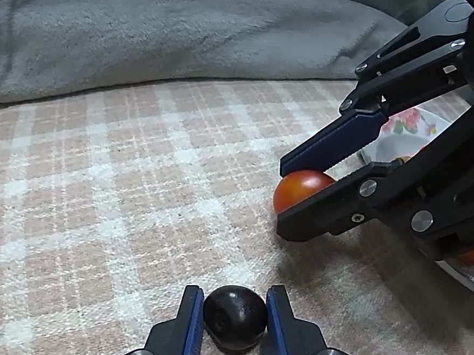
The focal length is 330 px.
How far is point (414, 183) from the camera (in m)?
0.09
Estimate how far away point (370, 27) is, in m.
0.29
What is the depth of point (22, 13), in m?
0.15
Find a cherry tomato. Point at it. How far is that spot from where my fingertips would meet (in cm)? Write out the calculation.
Where the fingertips would meet: pixel (235, 296), depth ≈ 13.1 cm
Cherry tomato: pixel (296, 186), depth ≈ 15.0 cm
Ahead = object depth − fingertip depth = 15.0 − 13.1 = 1.9 cm
Right of the fingertips ≈ 2.8 cm
Down from the fingertips ≈ -4.6 cm
Straight-line distance = √(ahead² + right² + down²) = √(1.9² + 2.8² + (-4.6)²) = 5.7 cm
